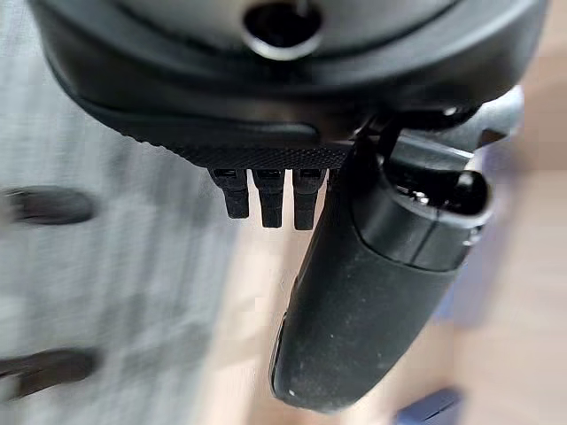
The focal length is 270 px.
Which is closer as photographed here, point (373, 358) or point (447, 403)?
point (373, 358)

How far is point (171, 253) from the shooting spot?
2.118ft

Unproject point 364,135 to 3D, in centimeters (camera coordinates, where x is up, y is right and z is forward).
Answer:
(2.0, 1.5, 6.1)

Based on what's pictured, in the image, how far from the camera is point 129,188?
0.575 m

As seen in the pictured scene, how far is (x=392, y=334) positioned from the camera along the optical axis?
0.066 meters

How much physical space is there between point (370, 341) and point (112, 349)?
720mm

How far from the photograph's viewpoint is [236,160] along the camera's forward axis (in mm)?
90

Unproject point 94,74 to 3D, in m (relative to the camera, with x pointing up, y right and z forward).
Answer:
(0.026, -0.036, 0.048)

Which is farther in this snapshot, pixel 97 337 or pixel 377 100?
pixel 97 337

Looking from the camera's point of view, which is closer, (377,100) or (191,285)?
(377,100)

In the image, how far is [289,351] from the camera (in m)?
0.081

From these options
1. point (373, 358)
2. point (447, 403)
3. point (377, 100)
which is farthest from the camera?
point (447, 403)

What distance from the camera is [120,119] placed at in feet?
0.196

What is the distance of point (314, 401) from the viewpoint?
3.33 inches

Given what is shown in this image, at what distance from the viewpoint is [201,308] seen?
2.305 feet

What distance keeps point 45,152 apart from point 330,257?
63.5 centimetres

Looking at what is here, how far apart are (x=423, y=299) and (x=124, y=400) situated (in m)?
0.803

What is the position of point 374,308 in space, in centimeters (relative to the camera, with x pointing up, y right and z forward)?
(-2.0, 1.8, 6.2)

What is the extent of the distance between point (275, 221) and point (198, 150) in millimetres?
118

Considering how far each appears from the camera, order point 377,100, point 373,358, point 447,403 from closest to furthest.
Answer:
point 377,100 → point 373,358 → point 447,403

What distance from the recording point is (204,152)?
0.280ft

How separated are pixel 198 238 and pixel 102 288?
21.9 cm

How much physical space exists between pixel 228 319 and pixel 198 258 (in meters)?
0.174
